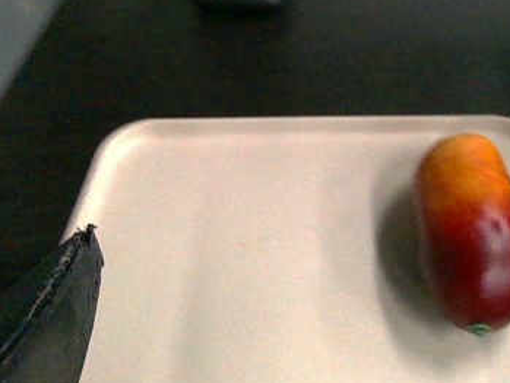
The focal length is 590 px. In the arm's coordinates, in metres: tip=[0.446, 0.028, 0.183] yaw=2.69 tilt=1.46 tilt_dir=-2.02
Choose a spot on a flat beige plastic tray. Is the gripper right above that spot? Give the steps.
Flat beige plastic tray: pixel (241, 247)
Going straight down, the gripper lands: below the image
Offset right in the image ≈ -0.045 m
Offset up in the image ≈ 0.168 m
Image right, in the arm's axes = (cos(yaw), sin(yaw)) = (cos(2.69), sin(2.69)) = (-0.900, 0.436)
Image up, in the arm's axes = (-sin(yaw), cos(yaw)) = (-0.436, -0.900)
Move = offset right * image right + offset up * image up = -0.045 * (-0.900, 0.436) + 0.168 * (-0.436, -0.900) = (-0.033, -0.171) m
Goal = tip + move = (0.446, 0.028) + (-0.033, -0.171) = (0.413, -0.143) m
Length of the move = sqrt((-0.033)^2 + (-0.171)^2) = 0.174 m
Lined up (within 0.02 m)? 0.174 >= 0.02, so no
